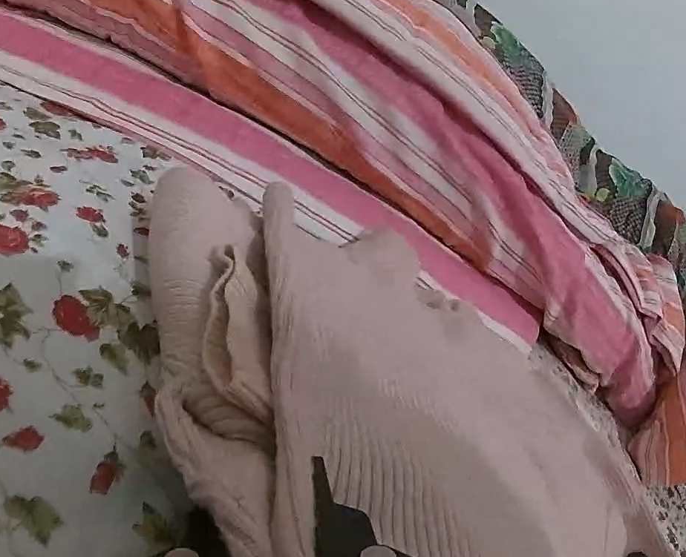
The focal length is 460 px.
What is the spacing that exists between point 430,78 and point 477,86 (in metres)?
0.055

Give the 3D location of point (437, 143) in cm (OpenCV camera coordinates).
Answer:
(8.6, -12.2, 39.2)

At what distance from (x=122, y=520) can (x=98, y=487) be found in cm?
1.1

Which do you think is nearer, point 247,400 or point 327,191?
point 247,400

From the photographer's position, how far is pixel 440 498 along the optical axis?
0.519 feet

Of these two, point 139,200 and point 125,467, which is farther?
point 139,200

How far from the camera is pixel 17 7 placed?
0.282m

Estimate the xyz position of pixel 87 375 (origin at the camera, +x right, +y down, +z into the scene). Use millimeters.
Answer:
(-78, 28, 122)

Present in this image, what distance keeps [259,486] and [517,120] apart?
0.431 m

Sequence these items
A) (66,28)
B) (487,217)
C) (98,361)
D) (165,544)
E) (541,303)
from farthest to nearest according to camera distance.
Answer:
1. (541,303)
2. (487,217)
3. (66,28)
4. (98,361)
5. (165,544)

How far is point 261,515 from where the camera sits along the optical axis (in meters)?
0.085

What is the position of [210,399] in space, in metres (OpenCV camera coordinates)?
(-0.035, 0.032, 0.115)

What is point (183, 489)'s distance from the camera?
114mm

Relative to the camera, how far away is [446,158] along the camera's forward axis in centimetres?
40.0

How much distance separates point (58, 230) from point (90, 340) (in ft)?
0.198

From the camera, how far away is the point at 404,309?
0.287 m

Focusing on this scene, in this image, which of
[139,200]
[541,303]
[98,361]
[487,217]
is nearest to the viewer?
[98,361]

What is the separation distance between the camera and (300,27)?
332 mm

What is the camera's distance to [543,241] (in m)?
0.440

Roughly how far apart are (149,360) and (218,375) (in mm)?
42

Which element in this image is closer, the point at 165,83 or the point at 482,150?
the point at 165,83

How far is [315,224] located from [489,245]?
208 mm

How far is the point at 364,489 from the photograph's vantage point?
13.9cm
